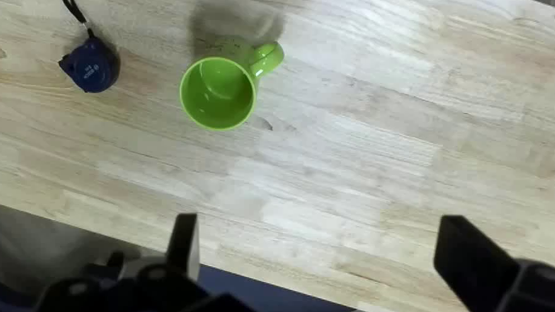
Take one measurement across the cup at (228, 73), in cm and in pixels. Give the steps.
Physical size ~ 11.5 cm
Opposite edges: (199, 124), (247, 42)
Apparent size = sqrt((247 - 199)**2 + (124 - 42)**2) = 95 px
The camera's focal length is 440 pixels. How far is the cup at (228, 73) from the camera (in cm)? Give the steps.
Depth = focal length * physical size / apparent size = 440 * 11.5 / 95 = 53.3 cm
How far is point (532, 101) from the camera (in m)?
0.543
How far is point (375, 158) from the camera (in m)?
0.610
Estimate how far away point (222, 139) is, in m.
0.625
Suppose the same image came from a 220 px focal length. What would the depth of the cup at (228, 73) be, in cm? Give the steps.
Depth = focal length * physical size / apparent size = 220 * 11.5 / 95 = 26.6 cm
